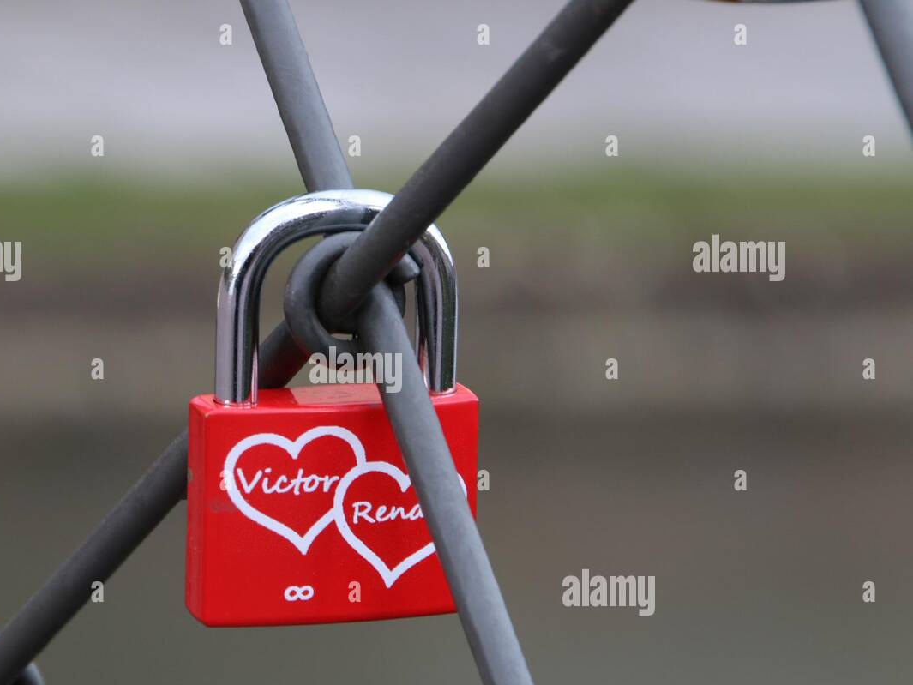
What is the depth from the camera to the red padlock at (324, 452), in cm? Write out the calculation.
Edges: (332, 189), (330, 622)
Actual span parallel to the image plane ≈ 5.4 cm
Span in the image = √((332 - 330)² + (622 - 189)²) = 433 px
Focal length ≈ 4220 px
Depth = focal length × actual span / span in the image = 4220 × 5.4 / 433 = 52.6 cm
